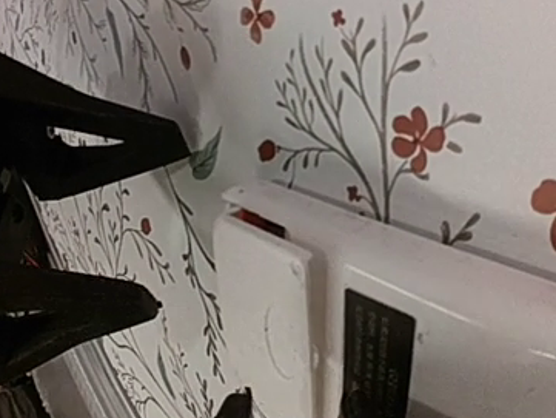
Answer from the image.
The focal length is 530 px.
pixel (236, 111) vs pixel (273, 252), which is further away As for pixel (236, 111) and pixel (273, 252), the farther away is pixel (236, 111).
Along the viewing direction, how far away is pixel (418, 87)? Pixel (418, 87) has a depth from the camera of 3.8 in.
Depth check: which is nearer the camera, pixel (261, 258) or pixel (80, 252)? Weighing pixel (261, 258) against pixel (80, 252) for camera distance, the nearer is pixel (261, 258).
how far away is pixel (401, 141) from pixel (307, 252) The straight-line distance between pixel (307, 252) and pixel (401, 141) is 1.1 in.
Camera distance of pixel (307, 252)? The camera is separated from pixel (307, 252) by 4.0 in.
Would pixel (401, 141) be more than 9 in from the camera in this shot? No
